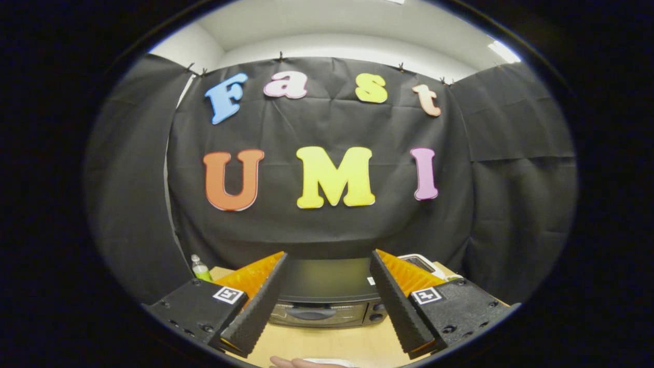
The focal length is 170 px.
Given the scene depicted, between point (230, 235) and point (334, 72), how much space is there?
3.718 ft

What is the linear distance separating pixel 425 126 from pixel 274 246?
1060 millimetres

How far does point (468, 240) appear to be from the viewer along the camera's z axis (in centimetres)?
75.4

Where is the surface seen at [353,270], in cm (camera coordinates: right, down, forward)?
(7.4, 28.2, 41.9)

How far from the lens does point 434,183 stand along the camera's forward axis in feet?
2.479

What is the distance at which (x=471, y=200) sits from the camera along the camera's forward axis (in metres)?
0.759

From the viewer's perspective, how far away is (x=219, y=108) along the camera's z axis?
70.1 cm

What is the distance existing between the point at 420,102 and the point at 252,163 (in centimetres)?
103.2

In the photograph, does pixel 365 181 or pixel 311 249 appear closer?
pixel 311 249

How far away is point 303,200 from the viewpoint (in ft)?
2.284

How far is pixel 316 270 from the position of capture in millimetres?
431

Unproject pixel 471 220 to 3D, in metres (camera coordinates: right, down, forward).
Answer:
(0.909, 0.246, 0.754)

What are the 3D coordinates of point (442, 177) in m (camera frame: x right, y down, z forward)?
(0.626, -0.049, 0.775)

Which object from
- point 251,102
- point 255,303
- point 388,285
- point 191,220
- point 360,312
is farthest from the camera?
point 251,102

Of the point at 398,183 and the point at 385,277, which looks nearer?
the point at 385,277

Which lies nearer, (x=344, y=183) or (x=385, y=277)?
(x=385, y=277)

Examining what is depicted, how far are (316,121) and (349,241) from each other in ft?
2.130

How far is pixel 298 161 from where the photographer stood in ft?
2.390

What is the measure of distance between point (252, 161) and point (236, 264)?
1.818 ft

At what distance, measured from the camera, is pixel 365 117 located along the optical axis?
79.2 centimetres

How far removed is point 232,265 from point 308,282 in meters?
0.518

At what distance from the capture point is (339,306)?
0.279 m

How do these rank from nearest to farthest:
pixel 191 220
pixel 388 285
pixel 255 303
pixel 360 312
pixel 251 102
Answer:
1. pixel 255 303
2. pixel 388 285
3. pixel 360 312
4. pixel 191 220
5. pixel 251 102
